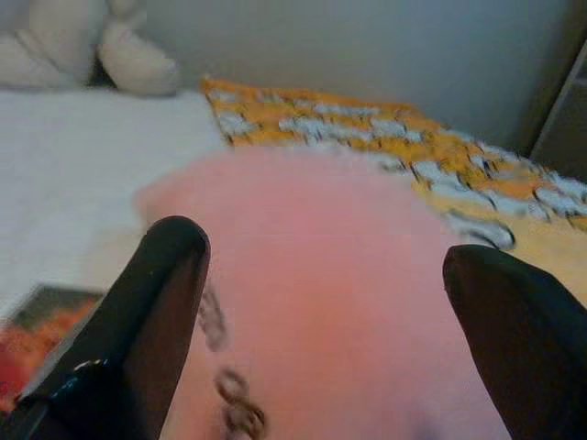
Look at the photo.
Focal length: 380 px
Pixel (558, 290) is how far from the camera?
(A) 8 centimeters
(B) 5 centimeters
-> (A)
What's the z-distance of the dark book near (41, 326) from the camera?
(A) 50 centimeters
(B) 29 centimeters
-> (B)
How far into the scene is the pillow near (339, 302), counting from the camera?
(A) 19 centimeters
(B) 38 centimeters
-> (A)
Can you tell how far pixel (326, 213) is from the camera?
(A) 25 centimeters
(B) 46 centimeters
(C) 84 centimeters
(D) 156 centimeters
-> (A)
Camera distance of pixel (109, 216)?
(A) 23 centimeters
(B) 190 centimeters
(C) 47 centimeters
(D) 94 centimeters
-> (C)
Find the depth of pixel (286, 218).
(A) 90 centimeters
(B) 24 centimeters
(C) 13 centimeters
(D) 47 centimeters
-> (B)
what is distance of pixel (502, 172) to the camera
(A) 51 centimeters
(B) 83 centimeters
-> (B)
